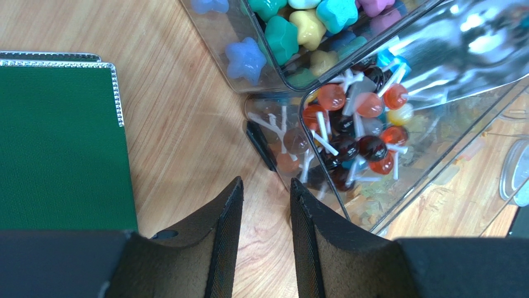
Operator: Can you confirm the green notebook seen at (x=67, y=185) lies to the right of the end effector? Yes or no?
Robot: no
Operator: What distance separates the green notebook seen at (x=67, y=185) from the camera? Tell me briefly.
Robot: Depth: 0.116 m.
